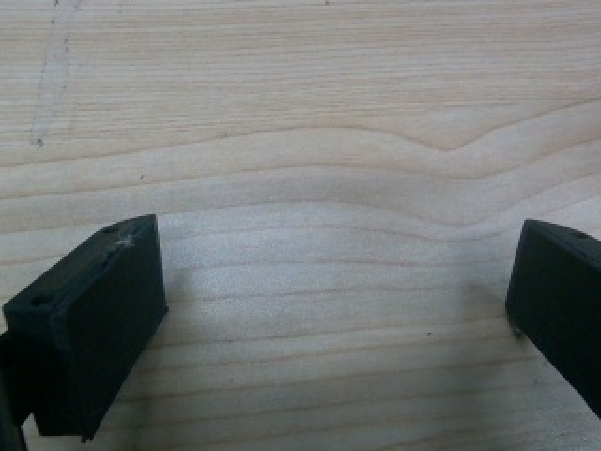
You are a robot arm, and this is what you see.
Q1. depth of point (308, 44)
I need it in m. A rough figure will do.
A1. 0.14

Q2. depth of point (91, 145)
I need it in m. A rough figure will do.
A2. 0.12

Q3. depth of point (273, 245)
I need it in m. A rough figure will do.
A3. 0.11

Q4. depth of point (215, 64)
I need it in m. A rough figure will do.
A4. 0.14

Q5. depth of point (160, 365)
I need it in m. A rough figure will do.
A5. 0.10

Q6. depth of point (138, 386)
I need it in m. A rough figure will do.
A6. 0.10

